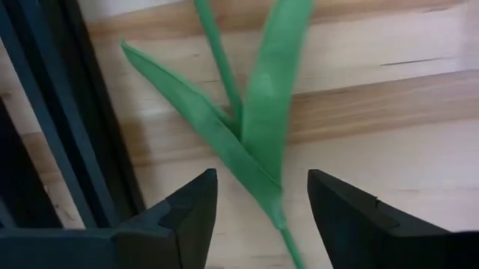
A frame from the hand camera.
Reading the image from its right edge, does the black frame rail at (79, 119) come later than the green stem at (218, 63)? yes
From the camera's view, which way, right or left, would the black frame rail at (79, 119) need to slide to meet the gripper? right
